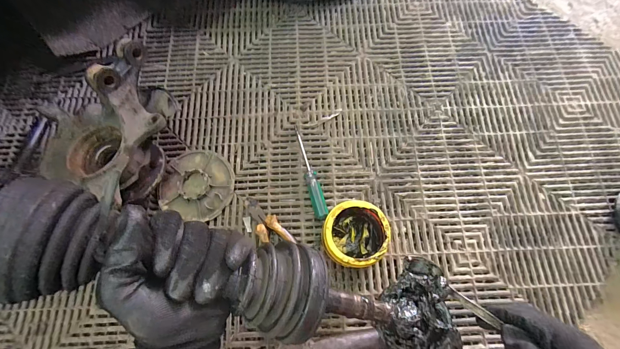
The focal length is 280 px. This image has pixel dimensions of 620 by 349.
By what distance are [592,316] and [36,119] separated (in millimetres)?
1064

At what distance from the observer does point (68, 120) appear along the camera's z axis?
1.452 feet

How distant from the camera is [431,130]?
1.798 feet

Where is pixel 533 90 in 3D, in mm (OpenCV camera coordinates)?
(458, -172, 567)

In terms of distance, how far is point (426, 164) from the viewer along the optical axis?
20.88 inches

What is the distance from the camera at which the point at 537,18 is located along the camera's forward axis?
24.24 inches

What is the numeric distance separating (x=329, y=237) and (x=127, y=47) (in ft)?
1.31

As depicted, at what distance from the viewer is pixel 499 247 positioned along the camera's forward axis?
48.4 cm

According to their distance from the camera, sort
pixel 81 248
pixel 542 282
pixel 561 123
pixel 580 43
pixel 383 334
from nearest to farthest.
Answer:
pixel 81 248, pixel 383 334, pixel 542 282, pixel 561 123, pixel 580 43

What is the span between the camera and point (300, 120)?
0.55 meters

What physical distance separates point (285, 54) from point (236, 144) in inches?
8.85

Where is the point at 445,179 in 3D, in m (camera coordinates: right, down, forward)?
(0.256, 0.009, 0.521)

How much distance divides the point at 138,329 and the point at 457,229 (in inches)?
19.15

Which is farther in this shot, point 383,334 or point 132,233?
point 383,334

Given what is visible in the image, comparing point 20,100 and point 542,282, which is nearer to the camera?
point 542,282

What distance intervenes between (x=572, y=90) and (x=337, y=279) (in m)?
0.61

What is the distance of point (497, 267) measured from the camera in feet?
1.55

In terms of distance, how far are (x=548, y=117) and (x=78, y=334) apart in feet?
3.04

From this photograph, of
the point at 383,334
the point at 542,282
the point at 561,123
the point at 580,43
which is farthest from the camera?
the point at 580,43

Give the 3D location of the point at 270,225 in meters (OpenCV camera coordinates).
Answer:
(-0.067, 0.088, 0.477)

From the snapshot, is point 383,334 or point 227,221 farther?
point 227,221

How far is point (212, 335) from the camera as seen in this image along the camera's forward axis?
0.755 feet

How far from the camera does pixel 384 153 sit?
53.8 cm
